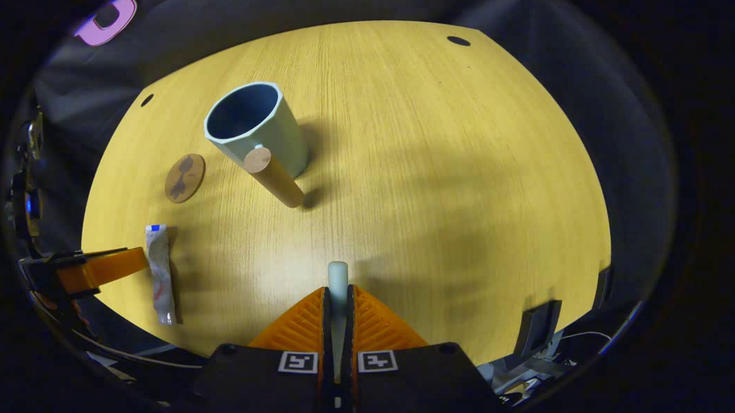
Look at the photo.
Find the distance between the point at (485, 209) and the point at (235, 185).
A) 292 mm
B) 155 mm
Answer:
A)
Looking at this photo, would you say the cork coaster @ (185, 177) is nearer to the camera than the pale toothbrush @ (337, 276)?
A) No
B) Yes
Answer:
A)
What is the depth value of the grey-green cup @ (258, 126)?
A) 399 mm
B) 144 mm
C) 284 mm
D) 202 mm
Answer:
B)
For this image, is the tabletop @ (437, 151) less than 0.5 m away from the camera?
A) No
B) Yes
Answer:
B)
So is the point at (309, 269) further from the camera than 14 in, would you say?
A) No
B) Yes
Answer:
A)
